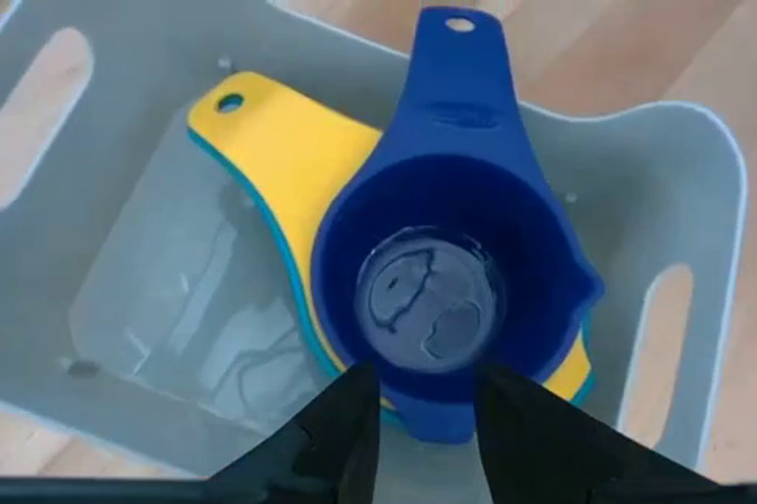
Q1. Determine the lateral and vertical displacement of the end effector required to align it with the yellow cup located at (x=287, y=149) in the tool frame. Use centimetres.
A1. Go 3.8 cm left and 4.2 cm up.

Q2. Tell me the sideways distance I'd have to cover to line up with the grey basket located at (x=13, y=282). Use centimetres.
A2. About 11.7 cm left.

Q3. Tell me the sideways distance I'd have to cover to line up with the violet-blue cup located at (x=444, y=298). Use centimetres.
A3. About 1.2 cm right.

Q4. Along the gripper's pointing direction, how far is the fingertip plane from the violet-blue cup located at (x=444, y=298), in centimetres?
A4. About 6.4 cm, forward only.

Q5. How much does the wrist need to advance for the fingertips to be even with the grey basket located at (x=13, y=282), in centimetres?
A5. That'd be 4.3 cm.

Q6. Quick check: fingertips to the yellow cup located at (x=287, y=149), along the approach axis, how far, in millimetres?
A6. 63 mm along the approach axis.

